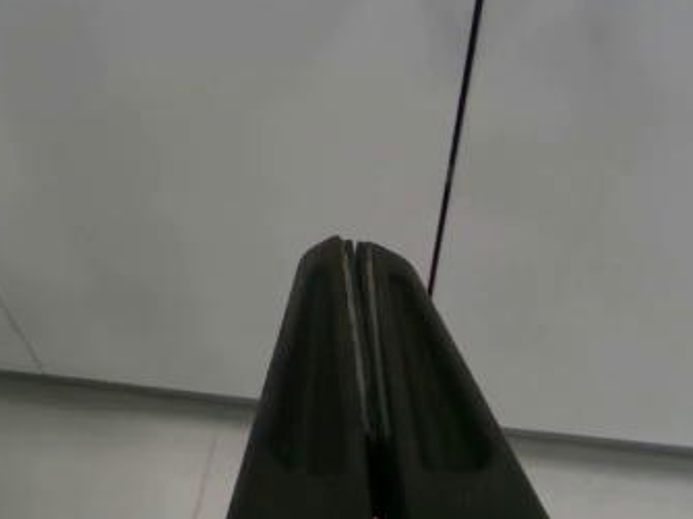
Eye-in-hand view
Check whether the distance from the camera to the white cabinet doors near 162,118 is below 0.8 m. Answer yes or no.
yes
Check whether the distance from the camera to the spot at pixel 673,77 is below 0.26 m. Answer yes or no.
no
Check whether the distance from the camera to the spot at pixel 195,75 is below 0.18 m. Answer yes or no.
no
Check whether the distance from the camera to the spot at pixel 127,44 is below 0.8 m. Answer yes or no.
yes
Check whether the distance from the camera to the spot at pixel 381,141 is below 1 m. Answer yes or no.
yes
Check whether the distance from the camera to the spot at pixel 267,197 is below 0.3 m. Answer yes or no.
no
